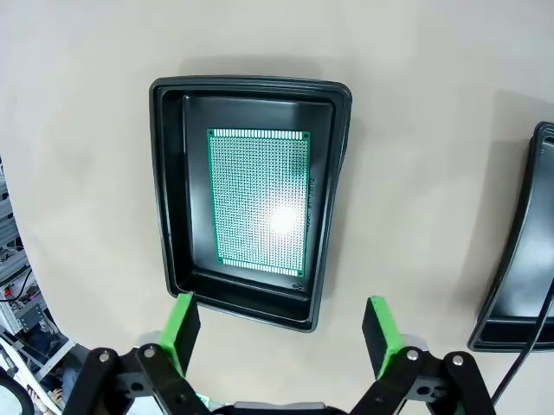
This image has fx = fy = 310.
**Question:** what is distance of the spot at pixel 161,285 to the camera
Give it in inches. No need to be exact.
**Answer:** The camera is 12 inches from the spot at pixel 161,285.

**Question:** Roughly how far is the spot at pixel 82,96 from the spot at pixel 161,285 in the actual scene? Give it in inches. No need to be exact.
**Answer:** 8 inches or so.

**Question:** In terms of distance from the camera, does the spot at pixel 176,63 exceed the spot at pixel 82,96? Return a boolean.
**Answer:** False

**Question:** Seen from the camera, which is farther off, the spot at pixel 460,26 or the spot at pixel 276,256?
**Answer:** Probably the spot at pixel 276,256.

